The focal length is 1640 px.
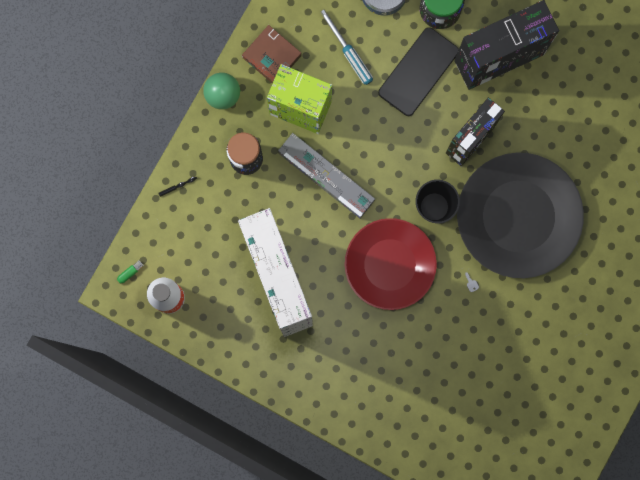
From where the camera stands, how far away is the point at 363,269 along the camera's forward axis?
9.705 ft

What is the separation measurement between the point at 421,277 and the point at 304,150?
31.0 cm

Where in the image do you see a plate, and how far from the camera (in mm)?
(520, 215), 2969 mm

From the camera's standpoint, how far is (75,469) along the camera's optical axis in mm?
3661

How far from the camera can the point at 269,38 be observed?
2.979m

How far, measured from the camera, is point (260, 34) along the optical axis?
2.980 meters

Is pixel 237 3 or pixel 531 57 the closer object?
pixel 531 57

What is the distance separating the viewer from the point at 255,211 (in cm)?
297.4

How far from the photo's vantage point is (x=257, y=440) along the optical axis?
12.006 feet

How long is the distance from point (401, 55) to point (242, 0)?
86.0 centimetres

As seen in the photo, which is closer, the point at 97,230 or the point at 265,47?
the point at 265,47

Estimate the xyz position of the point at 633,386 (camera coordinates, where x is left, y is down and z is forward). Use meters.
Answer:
(-0.562, 0.262, 2.942)

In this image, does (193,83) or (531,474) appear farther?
(193,83)

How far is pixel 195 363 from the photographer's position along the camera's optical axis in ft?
9.665

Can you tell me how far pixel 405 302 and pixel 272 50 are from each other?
1.692ft

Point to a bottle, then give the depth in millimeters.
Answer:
[165,295], 2810 millimeters

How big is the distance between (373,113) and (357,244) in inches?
9.61

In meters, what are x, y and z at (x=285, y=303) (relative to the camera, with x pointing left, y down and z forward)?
(0.056, 0.102, 2.645)

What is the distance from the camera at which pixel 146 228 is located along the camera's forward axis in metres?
2.971
